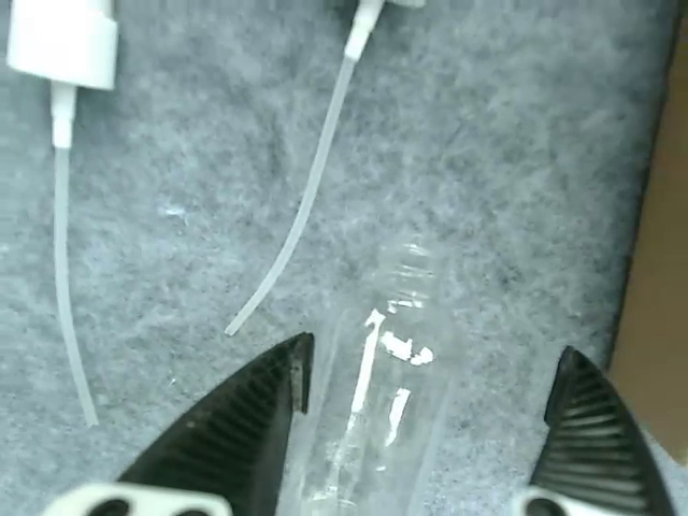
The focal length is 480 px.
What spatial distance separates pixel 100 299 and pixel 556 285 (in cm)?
14.2

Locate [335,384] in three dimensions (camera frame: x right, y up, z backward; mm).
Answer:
(-7, -42, -162)

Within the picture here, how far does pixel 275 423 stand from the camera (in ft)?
0.319

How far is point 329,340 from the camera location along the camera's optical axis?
0.515ft

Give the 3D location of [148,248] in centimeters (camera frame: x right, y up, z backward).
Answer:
(-6.2, 0.3, -14.6)

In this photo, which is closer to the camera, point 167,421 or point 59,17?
point 59,17

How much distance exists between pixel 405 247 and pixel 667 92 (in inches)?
3.27

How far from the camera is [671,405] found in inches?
5.07

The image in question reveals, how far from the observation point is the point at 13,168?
137 millimetres

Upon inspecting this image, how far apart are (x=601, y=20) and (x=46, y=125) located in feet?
0.503

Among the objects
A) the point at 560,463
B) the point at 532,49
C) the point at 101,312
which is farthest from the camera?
the point at 101,312

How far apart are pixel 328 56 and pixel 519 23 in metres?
0.052

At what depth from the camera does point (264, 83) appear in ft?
0.433

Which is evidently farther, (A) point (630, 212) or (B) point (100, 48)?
(A) point (630, 212)

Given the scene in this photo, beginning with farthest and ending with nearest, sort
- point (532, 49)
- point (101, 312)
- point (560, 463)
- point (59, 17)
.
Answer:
point (101, 312) → point (532, 49) → point (59, 17) → point (560, 463)

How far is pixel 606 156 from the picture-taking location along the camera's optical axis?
14.1 centimetres

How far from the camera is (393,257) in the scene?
148 millimetres

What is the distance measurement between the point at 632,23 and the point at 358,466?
15.9 cm

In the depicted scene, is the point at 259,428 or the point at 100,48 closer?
the point at 259,428

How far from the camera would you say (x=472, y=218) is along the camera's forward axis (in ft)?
0.478

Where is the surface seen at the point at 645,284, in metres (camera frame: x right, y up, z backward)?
(0.084, -0.007, -0.141)

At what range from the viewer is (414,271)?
15.0cm

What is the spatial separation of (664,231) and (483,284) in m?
0.051
